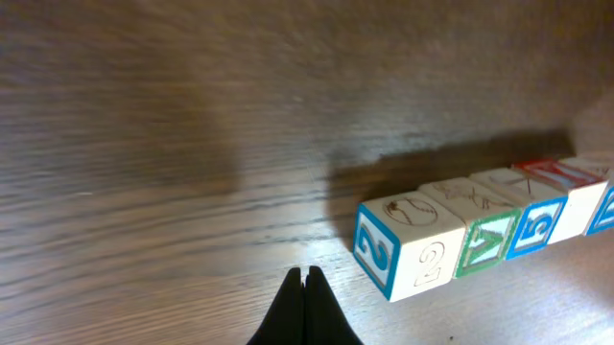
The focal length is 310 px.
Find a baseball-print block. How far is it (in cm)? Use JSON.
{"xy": [410, 233], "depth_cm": 10.8}
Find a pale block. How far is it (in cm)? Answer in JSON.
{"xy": [580, 183], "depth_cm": 13.9}
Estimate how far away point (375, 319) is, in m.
0.172
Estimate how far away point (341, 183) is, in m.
0.123
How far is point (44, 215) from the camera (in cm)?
8.7
